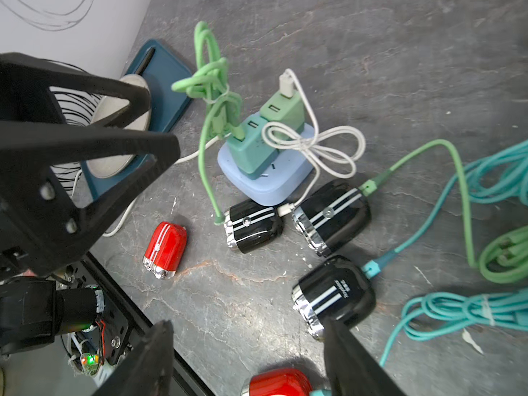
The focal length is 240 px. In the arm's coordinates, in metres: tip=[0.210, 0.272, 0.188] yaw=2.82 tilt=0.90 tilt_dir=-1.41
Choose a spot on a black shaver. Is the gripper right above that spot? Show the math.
Black shaver: at (333, 297)
Going straight down, the gripper lands at: (333, 301)
Error right in the picture ≈ 0.001 m
Error up in the picture ≈ 0.003 m
Picture right, in the arm's axes = (cos(yaw), sin(yaw)) = (cos(2.82), sin(2.82)) = (-0.949, 0.316)
Picture up, in the arm's axes = (-sin(yaw), cos(yaw)) = (-0.316, -0.949)
Move = error right × picture right + error up × picture up = 0.001 × (-0.949, 0.316) + 0.003 × (-0.316, -0.949) = (-0.002, -0.003) m
Goal = tip + move = (0.210, 0.272) + (-0.002, -0.003) = (0.208, 0.269) m
Distance to move = √((-0.002)² + (-0.003)²) = 0.004 m
Lined up (within 0.02 m)? 0.004 < 0.02, so yes
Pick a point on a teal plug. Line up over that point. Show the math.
Teal plug: at (320, 395)
Going straight down, the gripper lands at: (333, 301)
Error right in the picture ≈ -0.022 m
Error up in the picture ≈ -0.075 m
Picture right, in the arm's axes = (cos(yaw), sin(yaw)) = (cos(2.82), sin(2.82)) = (-0.949, 0.316)
Picture up, in the arm's axes = (-sin(yaw), cos(yaw)) = (-0.316, -0.949)
Move = error right × picture right + error up × picture up = -0.022 × (-0.949, 0.316) + (-0.075) × (-0.316, -0.949) = (0.045, 0.064) m
Goal = tip + move = (0.210, 0.272) + (0.045, 0.064) = (0.255, 0.336) m
Distance to move = √(0.045² + 0.064²) = 0.078 m
Lined up already (within 0.02 m)? 0.078 ≥ 0.02, so no
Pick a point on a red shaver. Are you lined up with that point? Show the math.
Red shaver: at (278, 391)
Going straight down, the gripper lands at: (333, 301)
Error right in the picture ≈ -0.056 m
Error up in the picture ≈ -0.076 m
Picture right, in the arm's axes = (cos(yaw), sin(yaw)) = (cos(2.82), sin(2.82)) = (-0.949, 0.316)
Picture up, in the arm's axes = (-sin(yaw), cos(yaw)) = (-0.316, -0.949)
Move = error right × picture right + error up × picture up = -0.056 × (-0.949, 0.316) + (-0.076) × (-0.316, -0.949) = (0.077, 0.054) m
Goal = tip + move = (0.210, 0.272) + (0.077, 0.054) = (0.287, 0.326) m
Distance to move = √(0.077² + 0.054²) = 0.094 m
Lined up (within 0.02 m)? 0.094 ≥ 0.02, so no
